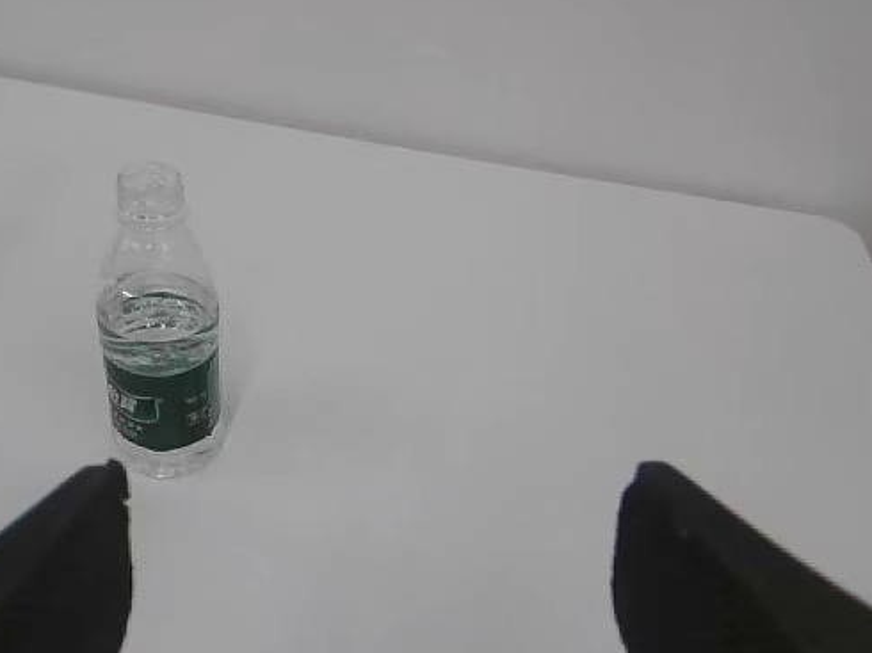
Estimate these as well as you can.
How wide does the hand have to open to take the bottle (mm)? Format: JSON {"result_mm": 56}
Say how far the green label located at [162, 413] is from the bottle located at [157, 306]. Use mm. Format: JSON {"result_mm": 61}
